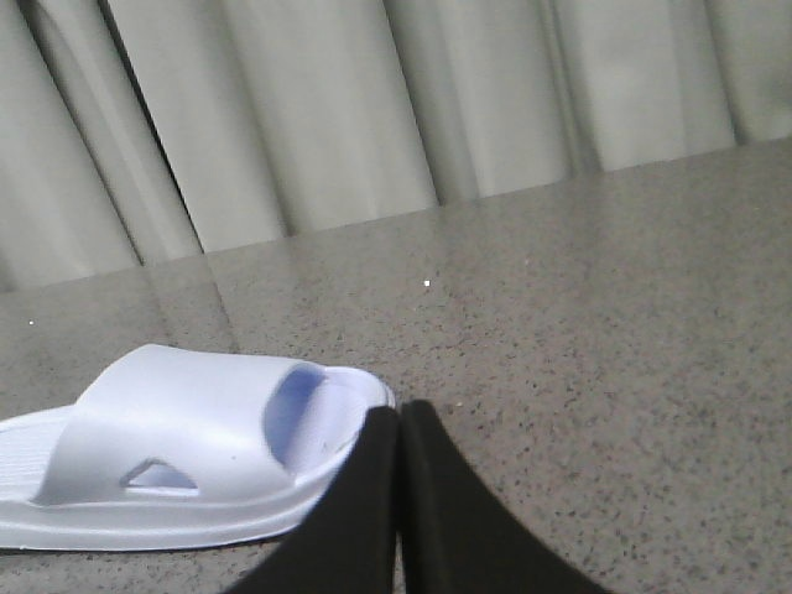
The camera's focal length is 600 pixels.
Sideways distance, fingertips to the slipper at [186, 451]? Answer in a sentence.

The left/right gap between the gripper fingers and the slipper at [186, 451] measures 0.082 m to the left.

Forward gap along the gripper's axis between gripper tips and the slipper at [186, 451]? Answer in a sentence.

The fingertips would draw level with the slipper at [186, 451] after a forward move of 0.099 m.

